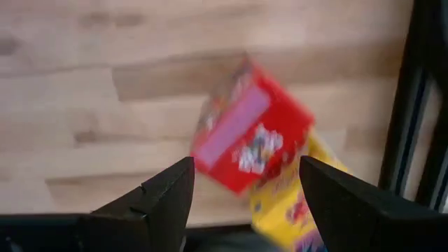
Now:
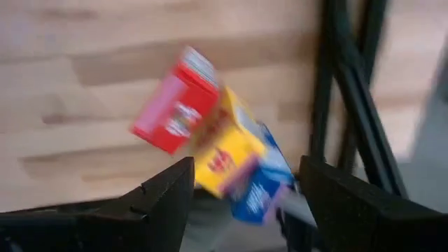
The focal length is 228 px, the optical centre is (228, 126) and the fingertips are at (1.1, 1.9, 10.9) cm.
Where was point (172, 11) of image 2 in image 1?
[230, 17]
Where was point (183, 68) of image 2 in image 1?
[267, 80]
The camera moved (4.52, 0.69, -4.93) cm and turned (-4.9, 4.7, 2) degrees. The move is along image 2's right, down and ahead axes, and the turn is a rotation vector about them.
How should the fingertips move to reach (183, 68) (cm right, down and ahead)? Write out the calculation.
Same point in image 1: (267, 80)
Lens distortion: small
Without the rotation = (267, 80) rotated by (4.9, -4.7, -2) degrees = (247, 59)
Disparity in x = 247 - 183 = 64 px
Pixels from centre = 247 - 228 = 19 px
Depth = (focal length · move right - pixels from centre · move ahead) / disparity = (228 · 4.52 - 19 · (-4.93)) / 64 = (1030.56 - (-93.67)) / 64 = 1124.23 / 64 = 17.6 cm
Right of the camera = (x - centre x) · depth / focal length = (183 - 228) · 17.6 / 228 = -3.5 cm
Down from the camera = (y - centre y) · depth / focal length = (68 - 126) · 17.6 / 228 = -4.5 cm
Offset = (right, down, depth) - fingertips = (-3.5, -4.5, 17.6) - (1.1, 1.9, 10.9) = (-4.6, -6.4, 6.7) cm
Between the fingers? no
